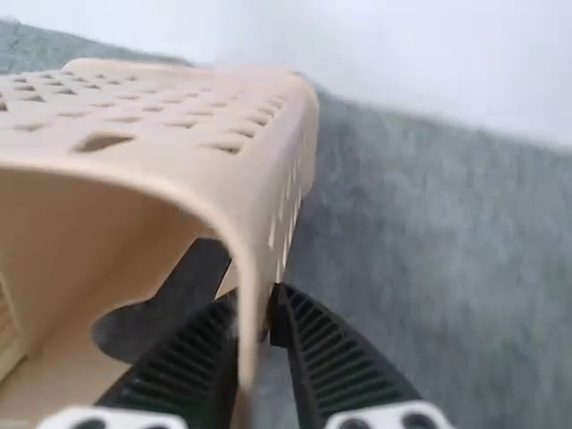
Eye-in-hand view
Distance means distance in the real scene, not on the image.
point (100,416)–point (309,19) distance ... 24.4 centimeters
viewer distance to point (405,41) ... 23.8 centimeters
nearest to cam (point (554,98)|point (100,416)) ... Point (100,416)
true distance point (560,350) to point (405,41) ... 18.1 centimeters
